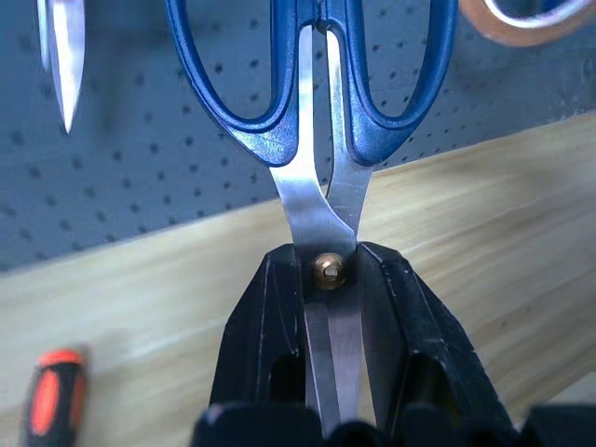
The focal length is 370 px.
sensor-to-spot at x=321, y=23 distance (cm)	9.1
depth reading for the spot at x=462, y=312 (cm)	27.3
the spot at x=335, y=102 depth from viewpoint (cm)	9.3
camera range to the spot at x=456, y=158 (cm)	40.0
